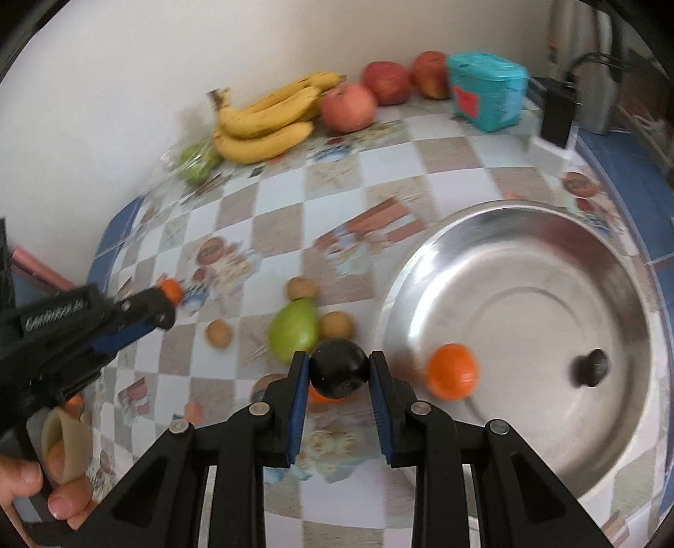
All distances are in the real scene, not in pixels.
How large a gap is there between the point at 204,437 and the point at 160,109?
585mm

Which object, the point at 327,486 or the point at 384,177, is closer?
the point at 327,486

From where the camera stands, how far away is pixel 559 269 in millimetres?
162

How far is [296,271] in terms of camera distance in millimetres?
247

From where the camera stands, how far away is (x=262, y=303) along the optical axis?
246mm

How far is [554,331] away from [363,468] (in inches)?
6.98

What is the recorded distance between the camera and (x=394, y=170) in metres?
0.263

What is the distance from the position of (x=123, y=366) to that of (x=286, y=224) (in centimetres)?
32.7

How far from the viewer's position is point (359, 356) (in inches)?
4.53

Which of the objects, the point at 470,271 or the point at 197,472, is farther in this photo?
the point at 470,271

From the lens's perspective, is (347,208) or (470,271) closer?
(470,271)

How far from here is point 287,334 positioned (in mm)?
185

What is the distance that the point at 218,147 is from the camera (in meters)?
0.356

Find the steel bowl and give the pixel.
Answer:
(553, 236)

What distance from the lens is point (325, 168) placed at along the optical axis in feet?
0.978

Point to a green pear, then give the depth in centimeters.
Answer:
[294, 329], 18.6 centimeters

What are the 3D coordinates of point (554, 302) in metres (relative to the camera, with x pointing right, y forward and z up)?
(0.172, 0.156, -0.019)

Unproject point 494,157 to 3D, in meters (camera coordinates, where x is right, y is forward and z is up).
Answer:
(0.171, 0.233, 0.130)

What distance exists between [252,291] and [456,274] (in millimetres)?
189
